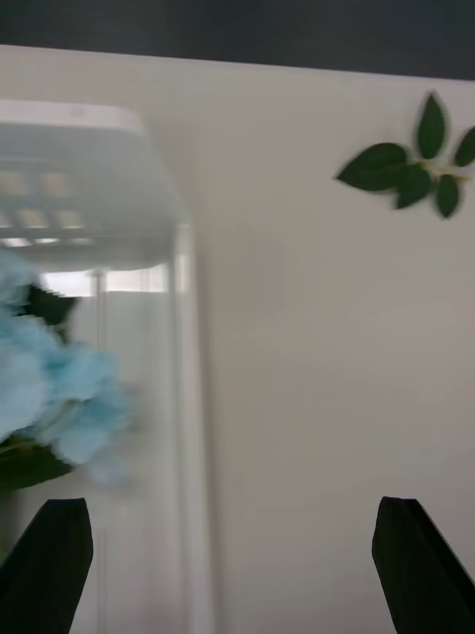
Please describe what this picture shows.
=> A white container holding light blue flowers with dark green leaves stands on a pale surface, with a sprig of green leaves lying to its right and two dark gripper tips at the bottom.
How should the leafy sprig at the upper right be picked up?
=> Grasp it gently by its stem so that the leaves are not bent or pulled off.
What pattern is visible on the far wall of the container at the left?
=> Rows of small rectangular openings
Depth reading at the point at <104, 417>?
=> 23.8 centimetres.
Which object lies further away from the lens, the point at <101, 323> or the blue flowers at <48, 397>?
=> The point at <101, 323>.
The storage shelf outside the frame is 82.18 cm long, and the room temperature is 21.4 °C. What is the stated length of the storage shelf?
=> 82.18 cm
